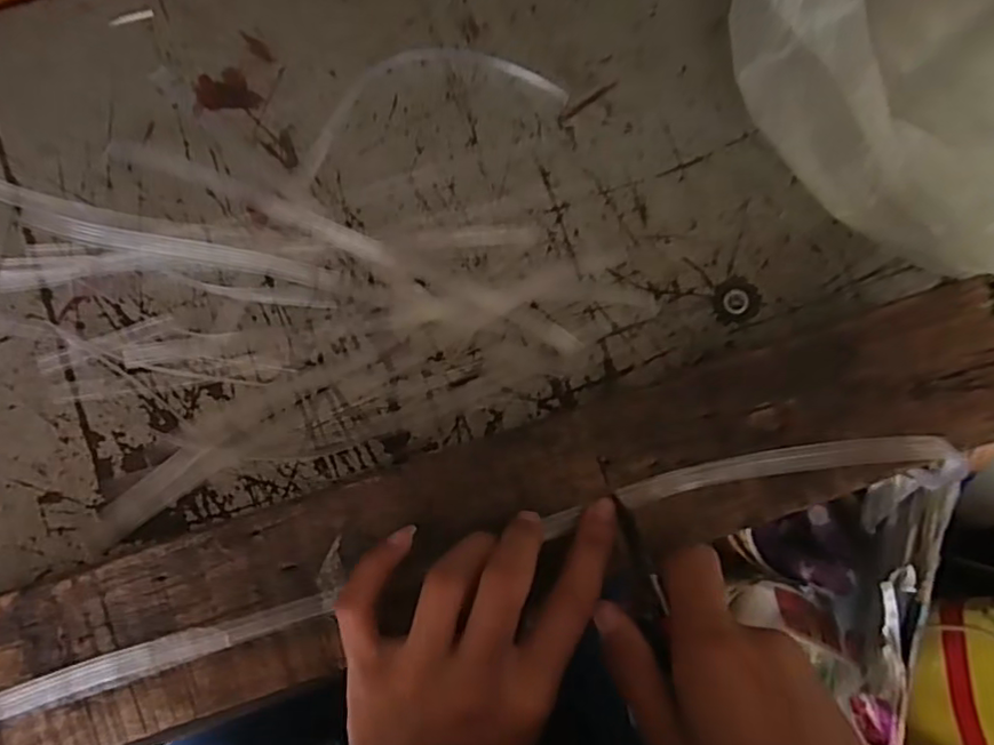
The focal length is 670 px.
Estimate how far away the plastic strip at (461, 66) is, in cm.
32.2
